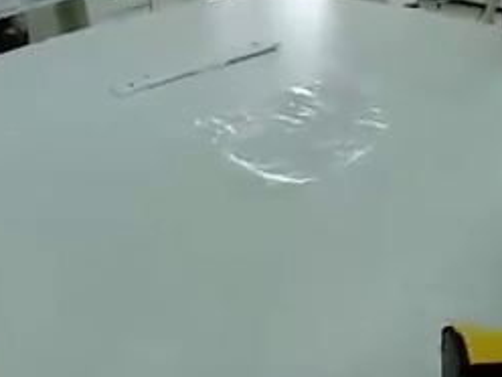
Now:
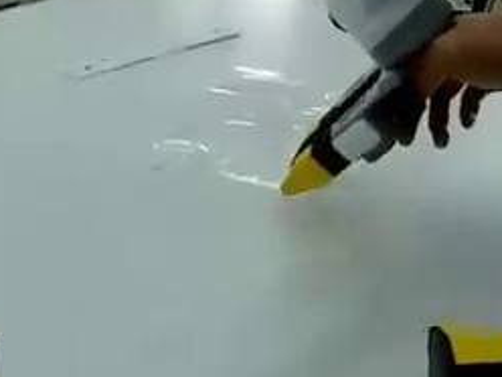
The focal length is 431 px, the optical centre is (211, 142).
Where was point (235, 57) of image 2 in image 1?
[275, 69]
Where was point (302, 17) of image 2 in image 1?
[338, 27]
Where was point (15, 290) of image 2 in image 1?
[52, 295]
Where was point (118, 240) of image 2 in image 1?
[160, 243]
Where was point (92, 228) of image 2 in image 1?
[133, 233]
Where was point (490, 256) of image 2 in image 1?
out of view
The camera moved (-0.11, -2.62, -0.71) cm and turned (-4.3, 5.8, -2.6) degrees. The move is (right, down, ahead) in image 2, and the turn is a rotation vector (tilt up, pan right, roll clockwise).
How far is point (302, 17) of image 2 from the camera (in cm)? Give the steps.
In image 1: (338, 27)
Lens distortion: too large to triangulate
Depth: about 85.4 cm
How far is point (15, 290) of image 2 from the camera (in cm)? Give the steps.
In image 1: (52, 295)
Lens distortion: too large to triangulate
Depth: about 27.7 cm
